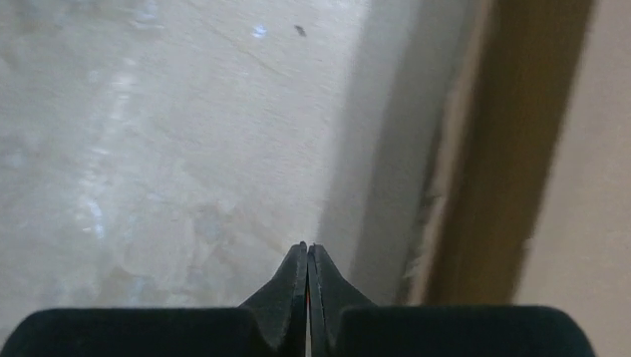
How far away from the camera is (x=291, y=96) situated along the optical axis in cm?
17.4

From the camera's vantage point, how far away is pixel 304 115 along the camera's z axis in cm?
17.6

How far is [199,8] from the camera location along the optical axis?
0.166m

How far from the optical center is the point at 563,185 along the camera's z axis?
0.192 meters

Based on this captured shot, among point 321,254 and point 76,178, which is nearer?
point 321,254

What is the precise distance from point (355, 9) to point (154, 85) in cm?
8.6

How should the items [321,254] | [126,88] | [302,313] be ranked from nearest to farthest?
[302,313] → [321,254] → [126,88]

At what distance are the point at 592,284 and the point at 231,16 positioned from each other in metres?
0.198

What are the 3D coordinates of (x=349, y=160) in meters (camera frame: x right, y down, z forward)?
(0.014, -0.008, 0.180)

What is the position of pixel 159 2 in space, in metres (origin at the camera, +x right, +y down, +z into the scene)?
(-0.060, -0.068, 0.164)

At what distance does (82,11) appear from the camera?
16.2 centimetres

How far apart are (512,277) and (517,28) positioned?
10.7cm

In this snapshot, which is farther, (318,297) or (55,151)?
(55,151)

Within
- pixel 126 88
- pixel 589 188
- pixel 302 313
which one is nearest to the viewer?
pixel 302 313

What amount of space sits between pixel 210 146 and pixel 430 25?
0.102 m

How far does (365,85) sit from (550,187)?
9.5 centimetres

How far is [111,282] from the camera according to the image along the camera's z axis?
17.6 cm

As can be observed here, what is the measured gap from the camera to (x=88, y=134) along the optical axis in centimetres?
16.8

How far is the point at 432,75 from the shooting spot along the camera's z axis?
179 mm

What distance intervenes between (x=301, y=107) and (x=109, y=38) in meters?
0.079

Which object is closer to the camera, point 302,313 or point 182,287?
point 302,313

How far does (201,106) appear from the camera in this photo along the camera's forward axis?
17.1 cm

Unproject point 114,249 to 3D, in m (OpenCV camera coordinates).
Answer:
(-0.081, 0.029, 0.175)
